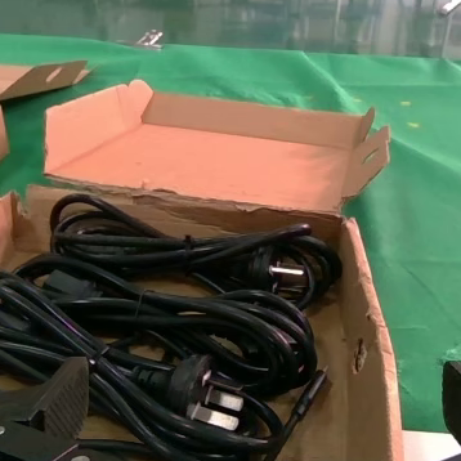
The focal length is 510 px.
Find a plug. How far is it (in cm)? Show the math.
Position in the image: (186, 388)
Opposite edges: (138, 368), (243, 400)
Apparent size = √((243 - 138)² + (400 - 368)²) = 110 px
Real size ≈ 5.5 cm
Distance from the camera = focal length · real size / apparent size = 510 · 5.5 / 110 = 25.5 cm
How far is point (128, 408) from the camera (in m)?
0.230
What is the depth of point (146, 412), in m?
0.228
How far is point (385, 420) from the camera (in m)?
0.190
